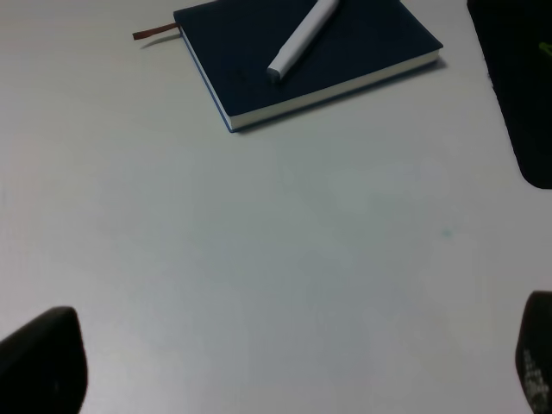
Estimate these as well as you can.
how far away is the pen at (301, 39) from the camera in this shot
Close to 19.0 in.

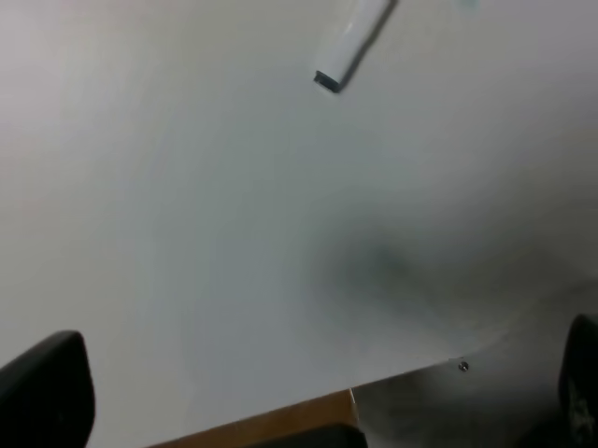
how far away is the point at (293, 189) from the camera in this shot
Close to 12.4 in.

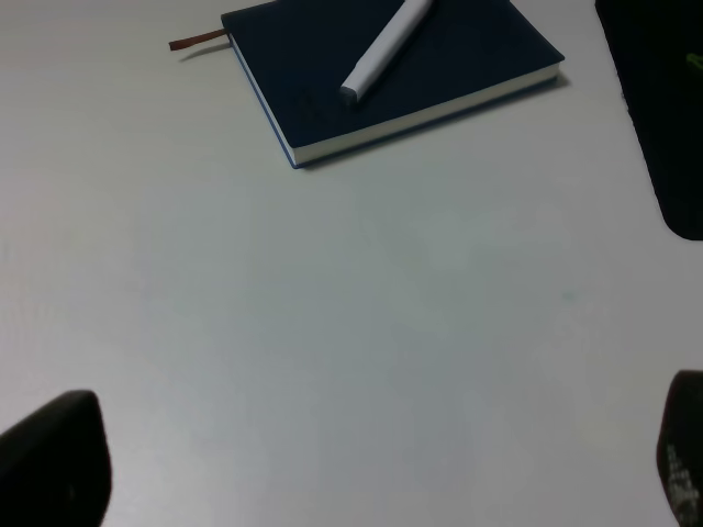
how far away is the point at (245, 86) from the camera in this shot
Close to 19.8 in.

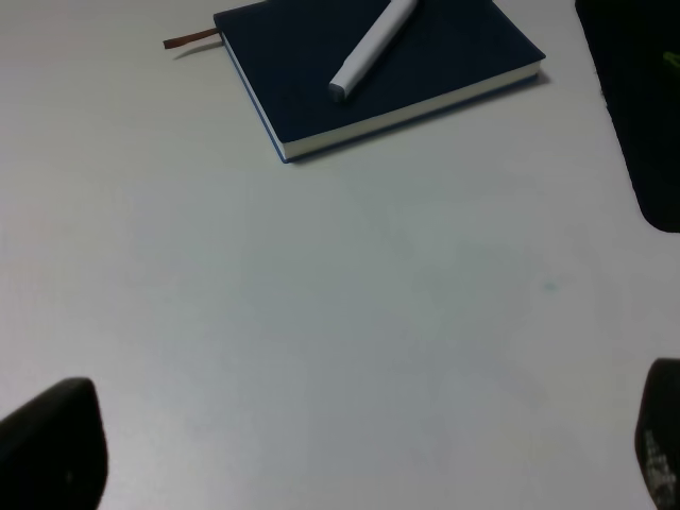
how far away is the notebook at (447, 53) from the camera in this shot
Close to 19.6 in.

